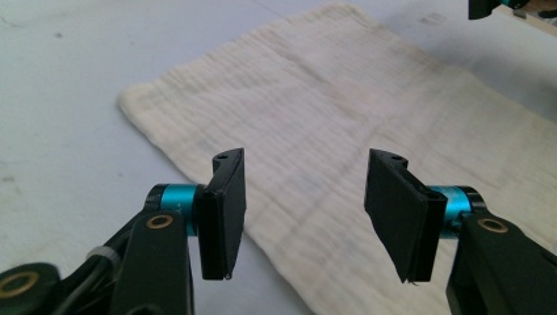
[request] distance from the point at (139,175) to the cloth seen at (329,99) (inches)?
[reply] 6.2
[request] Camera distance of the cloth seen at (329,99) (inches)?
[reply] 9.6
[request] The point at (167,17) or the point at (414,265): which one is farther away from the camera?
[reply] point at (167,17)
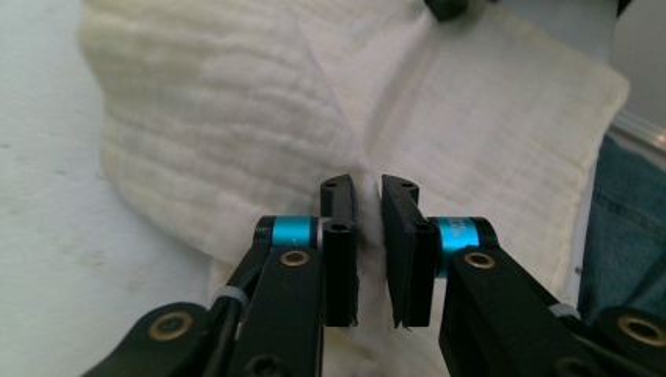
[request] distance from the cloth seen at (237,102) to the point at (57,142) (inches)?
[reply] 3.4
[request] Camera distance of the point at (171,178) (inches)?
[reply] 4.0
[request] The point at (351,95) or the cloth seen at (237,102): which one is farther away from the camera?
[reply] point at (351,95)
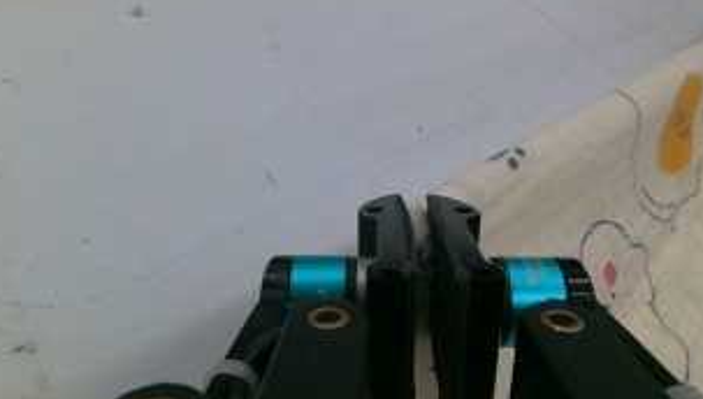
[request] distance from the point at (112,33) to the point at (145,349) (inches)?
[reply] 5.2
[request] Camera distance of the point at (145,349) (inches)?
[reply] 5.2
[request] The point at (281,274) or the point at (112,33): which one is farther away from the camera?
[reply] point at (112,33)
